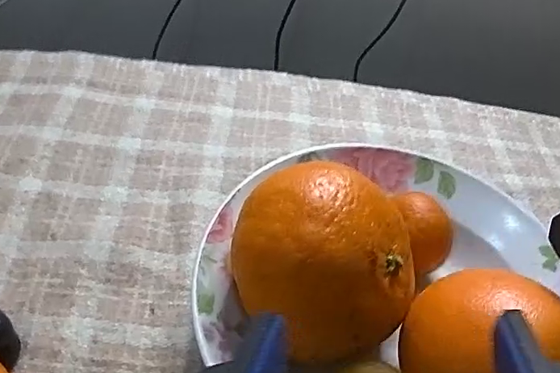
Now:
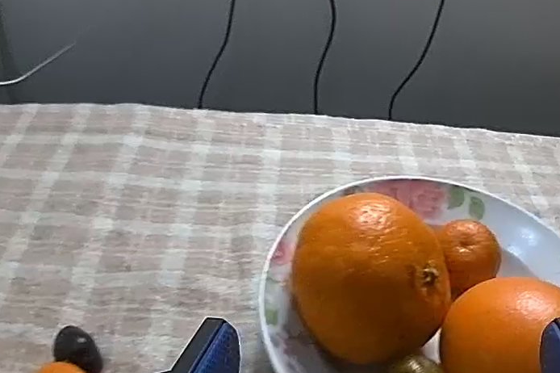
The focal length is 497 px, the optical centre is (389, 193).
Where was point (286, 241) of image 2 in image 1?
[228, 213]
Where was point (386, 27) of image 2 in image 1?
out of view
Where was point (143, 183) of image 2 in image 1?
[78, 140]
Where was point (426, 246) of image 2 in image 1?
[390, 228]
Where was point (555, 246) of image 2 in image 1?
[534, 234]
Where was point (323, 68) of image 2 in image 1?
[288, 23]
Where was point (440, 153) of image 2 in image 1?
[407, 121]
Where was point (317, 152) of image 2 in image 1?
[273, 113]
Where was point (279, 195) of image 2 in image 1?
[227, 159]
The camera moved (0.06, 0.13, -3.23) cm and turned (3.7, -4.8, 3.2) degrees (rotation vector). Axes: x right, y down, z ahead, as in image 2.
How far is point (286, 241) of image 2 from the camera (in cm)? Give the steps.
Same point in image 1: (228, 213)
Lens distortion: too large to triangulate
Depth: about 22.8 cm
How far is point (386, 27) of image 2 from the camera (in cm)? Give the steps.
Same point in image 1: out of view, so can't triangulate
Depth: about 47.5 cm
